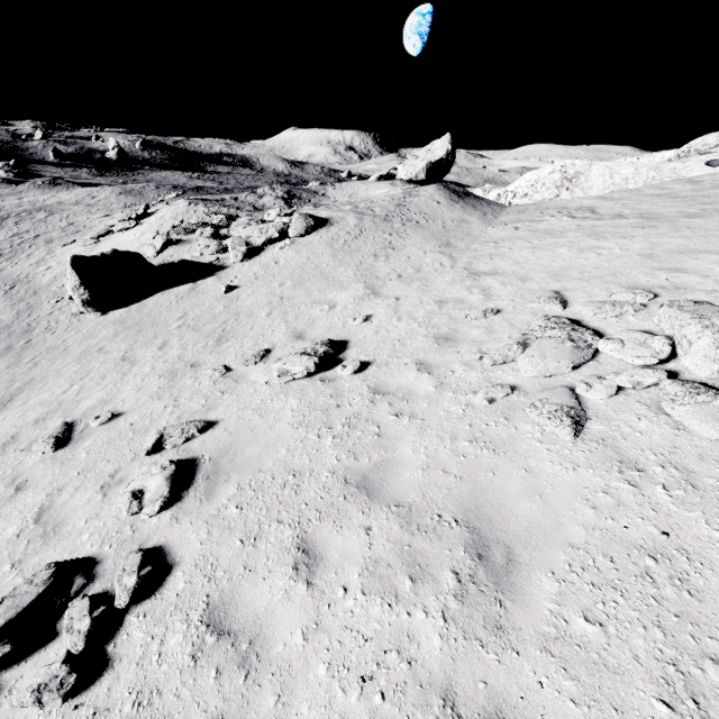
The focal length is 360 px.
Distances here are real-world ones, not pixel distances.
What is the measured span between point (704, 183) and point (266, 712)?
68.4ft

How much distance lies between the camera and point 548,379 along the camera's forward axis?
589 cm

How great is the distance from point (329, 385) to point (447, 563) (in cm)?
427

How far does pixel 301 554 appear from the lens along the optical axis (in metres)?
4.31

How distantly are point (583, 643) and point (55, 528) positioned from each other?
7.12 metres

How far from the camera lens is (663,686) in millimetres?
2637

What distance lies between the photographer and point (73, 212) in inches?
1265

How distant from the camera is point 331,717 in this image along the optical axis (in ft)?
9.81

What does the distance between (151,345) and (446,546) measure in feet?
35.5

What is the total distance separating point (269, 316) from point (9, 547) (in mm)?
7890

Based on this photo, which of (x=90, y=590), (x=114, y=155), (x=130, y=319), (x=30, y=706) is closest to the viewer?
(x=30, y=706)

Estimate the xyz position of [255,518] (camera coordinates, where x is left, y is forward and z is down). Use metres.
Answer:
(1.43, 4.95, 2.19)

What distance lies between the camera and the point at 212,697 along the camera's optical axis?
3.32 metres

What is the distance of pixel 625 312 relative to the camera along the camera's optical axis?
272 inches

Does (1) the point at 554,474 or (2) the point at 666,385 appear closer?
(1) the point at 554,474

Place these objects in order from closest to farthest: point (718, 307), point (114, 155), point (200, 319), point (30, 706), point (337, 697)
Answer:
point (337, 697) → point (30, 706) → point (718, 307) → point (200, 319) → point (114, 155)

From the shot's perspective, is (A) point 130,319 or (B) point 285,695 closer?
(B) point 285,695

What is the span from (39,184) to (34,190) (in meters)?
2.15

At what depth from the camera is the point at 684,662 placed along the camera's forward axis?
2.71m

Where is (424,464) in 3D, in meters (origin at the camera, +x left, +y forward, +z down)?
(-0.90, 5.01, 1.46)

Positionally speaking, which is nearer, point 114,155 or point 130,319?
point 130,319

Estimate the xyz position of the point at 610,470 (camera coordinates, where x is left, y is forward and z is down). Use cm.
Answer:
(-294, 421, 130)

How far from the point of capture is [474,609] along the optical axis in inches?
132
